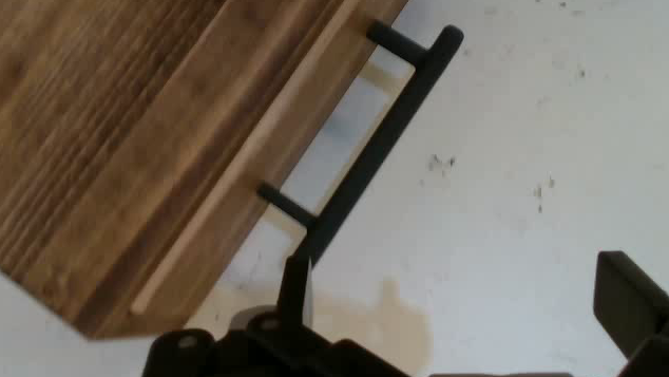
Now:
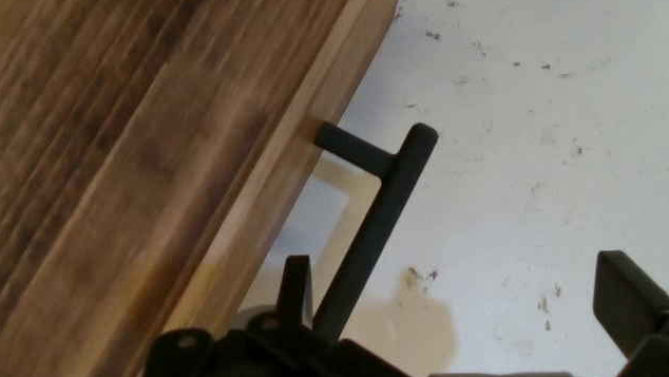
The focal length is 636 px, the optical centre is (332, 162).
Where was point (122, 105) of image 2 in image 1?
out of view
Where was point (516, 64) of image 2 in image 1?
[538, 1]
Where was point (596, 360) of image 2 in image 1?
[578, 237]
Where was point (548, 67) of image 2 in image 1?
[564, 4]
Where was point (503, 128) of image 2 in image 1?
[521, 50]
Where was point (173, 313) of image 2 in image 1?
[258, 122]
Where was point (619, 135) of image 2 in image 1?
[618, 63]
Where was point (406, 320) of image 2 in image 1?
[426, 193]
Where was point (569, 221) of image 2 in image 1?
[567, 127]
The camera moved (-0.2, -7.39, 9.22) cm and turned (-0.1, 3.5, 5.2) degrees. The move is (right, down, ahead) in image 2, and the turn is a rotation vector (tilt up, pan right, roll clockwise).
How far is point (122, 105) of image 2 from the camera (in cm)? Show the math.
Match in image 1: out of view, so can't triangulate
Depth ≈ 25.3 cm
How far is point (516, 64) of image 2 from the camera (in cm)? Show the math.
Match in image 1: (538, 1)
Lens distortion: small
With the camera's turn undone = (538, 1) rotated by (0.1, -3.5, -5.2) degrees = (481, -13)
Parallax in y = -13 - 64 = -77 px
Pixels from centre = -13 - 162 = -175 px
Depth = (focal length × move down - pixels from centre × move ahead) / parallax = (636 × (-7.39) - (-175) × 9.22) / (-77) = (-4700.04 - (-1613.5)) / (-77) = -3086.54 / (-77) = 40.1 cm
